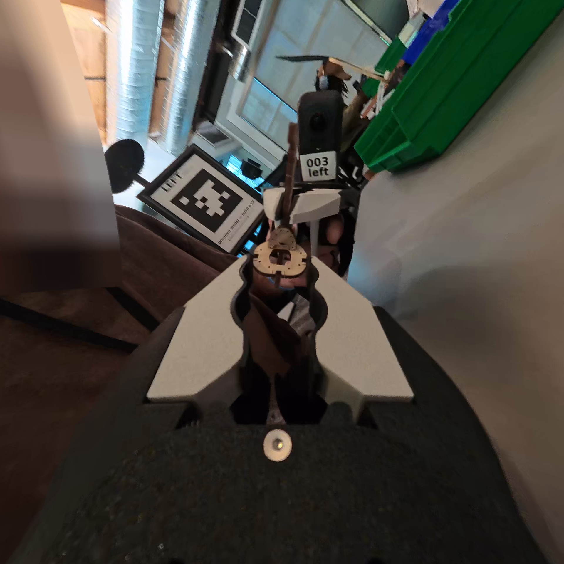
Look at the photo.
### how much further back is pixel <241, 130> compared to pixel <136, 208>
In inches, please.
Around 66.9in.

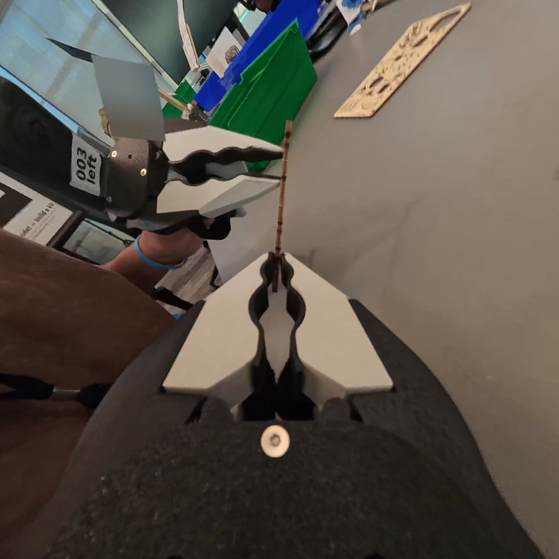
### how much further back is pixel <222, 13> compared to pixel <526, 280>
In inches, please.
Around 102.2in.

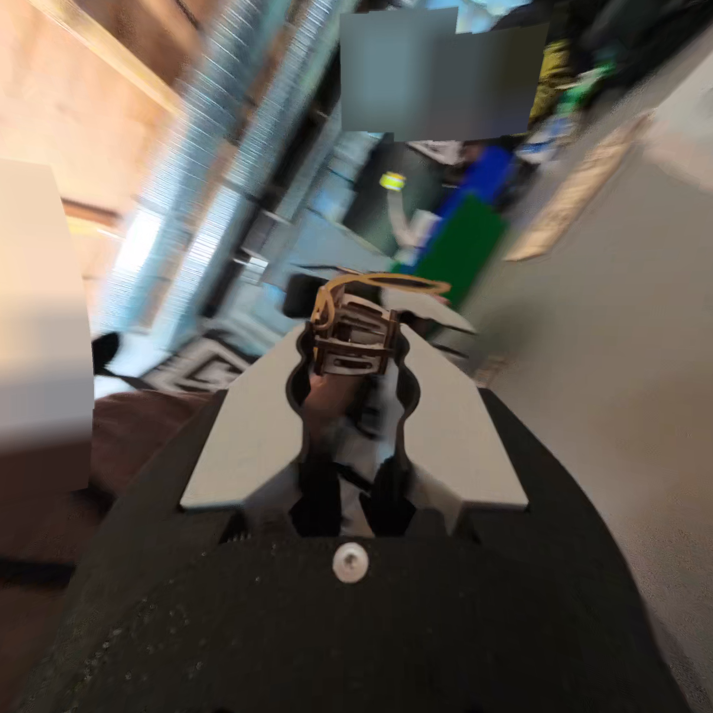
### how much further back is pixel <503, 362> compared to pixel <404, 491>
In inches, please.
Around 7.3in.

